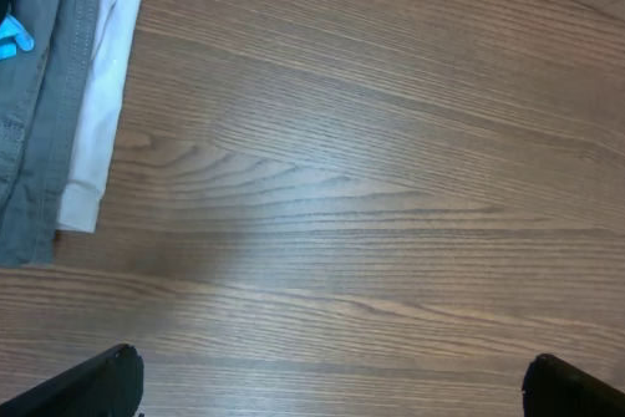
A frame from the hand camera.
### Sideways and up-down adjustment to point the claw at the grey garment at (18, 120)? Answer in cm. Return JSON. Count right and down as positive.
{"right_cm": -21.9, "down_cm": -1.6}

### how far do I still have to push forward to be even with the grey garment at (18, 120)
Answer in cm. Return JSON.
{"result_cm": 20.8}

